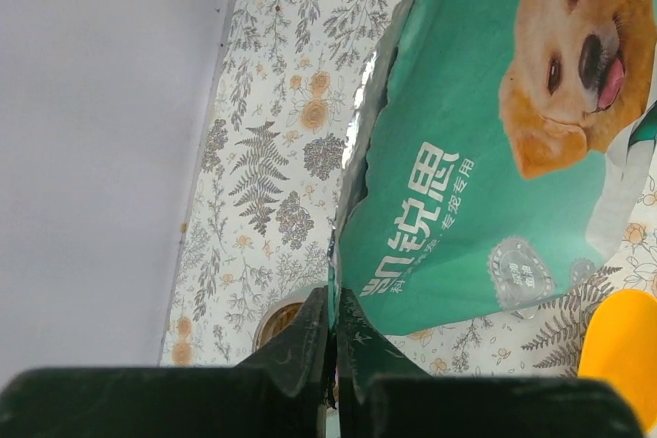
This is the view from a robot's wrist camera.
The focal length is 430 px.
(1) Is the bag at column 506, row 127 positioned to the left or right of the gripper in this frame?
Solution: Right.
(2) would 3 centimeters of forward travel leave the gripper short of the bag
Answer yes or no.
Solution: Yes
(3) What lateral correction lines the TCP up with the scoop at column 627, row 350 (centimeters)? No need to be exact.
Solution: 24 centimeters right, more or less.
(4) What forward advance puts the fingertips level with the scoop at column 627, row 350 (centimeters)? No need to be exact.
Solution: Approx. 8 centimeters.
